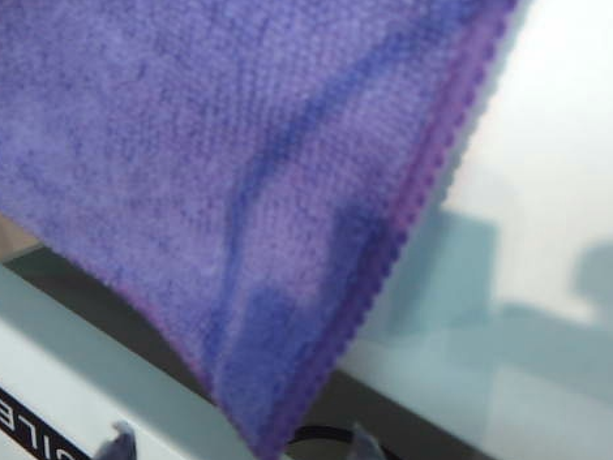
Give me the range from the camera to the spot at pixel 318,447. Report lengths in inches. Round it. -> 11 inches
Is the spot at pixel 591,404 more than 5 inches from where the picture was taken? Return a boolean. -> false
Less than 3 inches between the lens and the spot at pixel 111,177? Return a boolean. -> false
